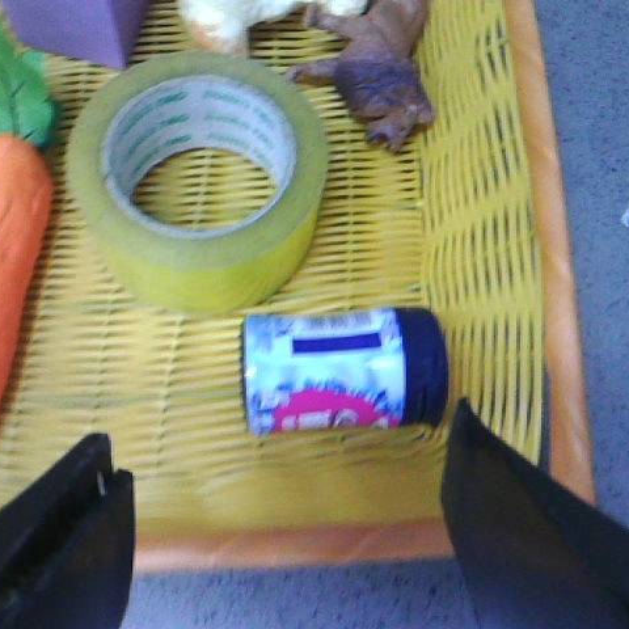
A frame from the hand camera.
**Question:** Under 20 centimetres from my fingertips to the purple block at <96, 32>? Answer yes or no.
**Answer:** No.

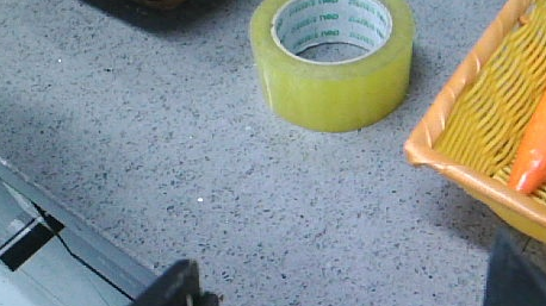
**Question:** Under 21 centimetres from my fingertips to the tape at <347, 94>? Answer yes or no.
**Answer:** No.

